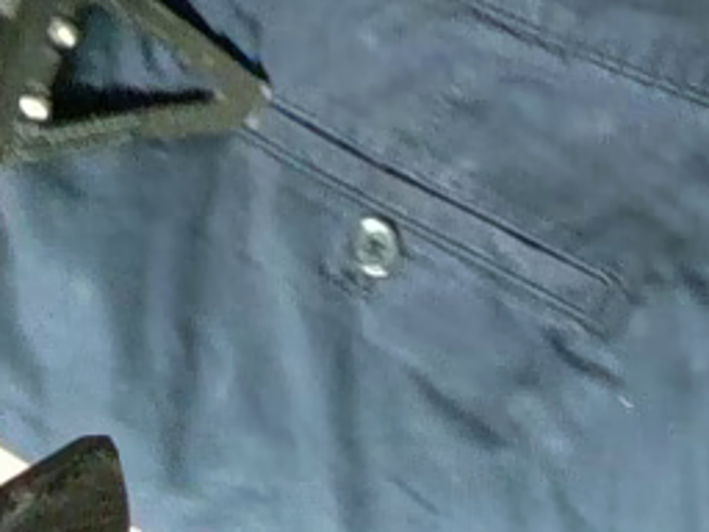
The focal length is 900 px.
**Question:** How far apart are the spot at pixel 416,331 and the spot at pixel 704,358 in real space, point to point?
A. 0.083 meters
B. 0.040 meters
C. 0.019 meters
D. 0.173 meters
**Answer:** A

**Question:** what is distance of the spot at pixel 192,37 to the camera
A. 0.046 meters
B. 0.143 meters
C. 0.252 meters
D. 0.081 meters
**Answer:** C

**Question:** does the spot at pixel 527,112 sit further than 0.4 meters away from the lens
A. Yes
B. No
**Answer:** B

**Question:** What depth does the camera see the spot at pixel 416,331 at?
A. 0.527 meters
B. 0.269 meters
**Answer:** B

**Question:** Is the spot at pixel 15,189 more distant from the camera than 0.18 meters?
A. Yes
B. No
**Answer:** A

